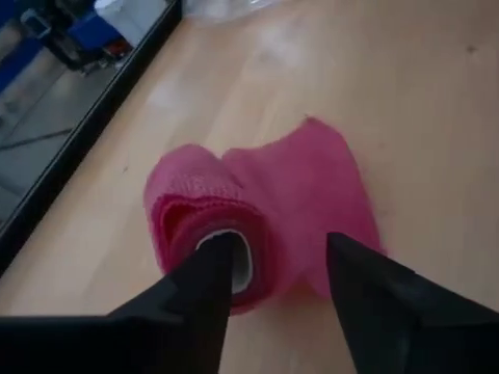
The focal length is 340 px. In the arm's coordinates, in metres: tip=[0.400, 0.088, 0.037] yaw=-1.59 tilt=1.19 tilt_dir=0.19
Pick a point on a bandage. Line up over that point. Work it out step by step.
Bandage: pixel (262, 224)
Where the gripper would land: (319, 297)
Offset right in the picture: about -0.003 m
Offset up in the picture: about 0.006 m
Picture right, in the arm's axes = (cos(yaw), sin(yaw)) = (cos(-1.59), sin(-1.59)) = (-0.019, -1.000)
Picture up, in the arm's axes = (-sin(yaw), cos(yaw)) = (1.000, -0.019)
Move = offset right * picture right + offset up * picture up = -0.003 * (-0.019, -1.000) + 0.006 * (1.000, -0.019) = (0.006, 0.003) m
Target = tip + move = (0.400, 0.088) + (0.006, 0.003) = (0.406, 0.091) m
Distance to move = sqrt(0.006^2 + 0.003^2) = 0.007 m
Lined up before the move (within 0.02 m)? 0.007 < 0.02, so yes
